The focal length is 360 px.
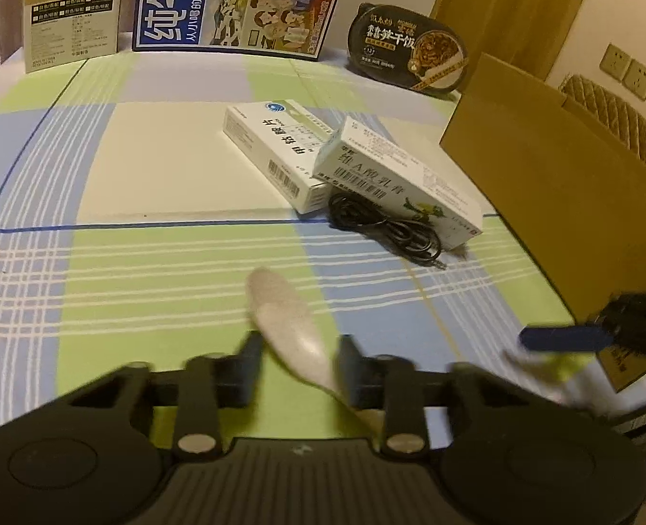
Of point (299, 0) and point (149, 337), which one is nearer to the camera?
point (149, 337)

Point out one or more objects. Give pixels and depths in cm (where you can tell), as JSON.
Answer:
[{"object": "white spoon", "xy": [283, 319], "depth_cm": 17.1}, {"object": "checked tablecloth", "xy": [118, 286], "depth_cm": 16.7}, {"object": "coiled black cable", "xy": [385, 229]}, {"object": "open cardboard box", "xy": [572, 181], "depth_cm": 24.8}, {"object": "black rice-meal bowl", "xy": [409, 47], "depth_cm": 47.5}, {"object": "beige box", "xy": [75, 9], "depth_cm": 26.7}]

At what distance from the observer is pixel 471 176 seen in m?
0.36

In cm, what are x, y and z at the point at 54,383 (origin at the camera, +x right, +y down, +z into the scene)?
(-12.1, 5.7, 12.2)

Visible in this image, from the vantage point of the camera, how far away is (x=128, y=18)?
0.34 m

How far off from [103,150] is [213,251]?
137mm

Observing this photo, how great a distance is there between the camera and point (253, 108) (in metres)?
0.28

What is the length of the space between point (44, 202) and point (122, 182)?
0.195 feet

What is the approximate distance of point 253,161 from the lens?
0.27 metres

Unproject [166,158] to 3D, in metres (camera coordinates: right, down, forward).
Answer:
(-0.119, -0.079, 0.245)

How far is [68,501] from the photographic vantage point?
0.04 m

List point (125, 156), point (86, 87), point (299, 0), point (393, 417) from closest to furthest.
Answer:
point (393, 417) < point (125, 156) < point (86, 87) < point (299, 0)

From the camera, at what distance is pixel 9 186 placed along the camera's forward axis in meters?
0.18

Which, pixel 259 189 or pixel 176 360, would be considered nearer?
pixel 176 360

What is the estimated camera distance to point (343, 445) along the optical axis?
0.06m

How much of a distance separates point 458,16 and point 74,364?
2.768 ft

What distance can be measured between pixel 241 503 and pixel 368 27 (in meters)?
0.56

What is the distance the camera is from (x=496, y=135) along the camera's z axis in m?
0.32
